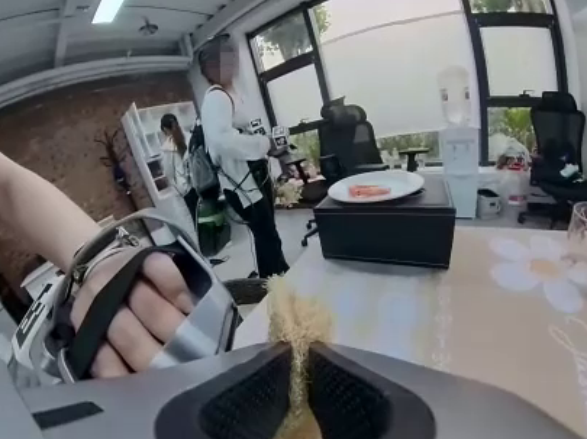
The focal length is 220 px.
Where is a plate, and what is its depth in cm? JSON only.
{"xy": [403, 184], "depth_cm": 30.8}
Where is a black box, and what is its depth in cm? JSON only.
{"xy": [410, 231], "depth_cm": 27.7}
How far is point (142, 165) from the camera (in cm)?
224.3
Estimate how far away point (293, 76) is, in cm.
241.7
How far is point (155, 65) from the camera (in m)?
2.018
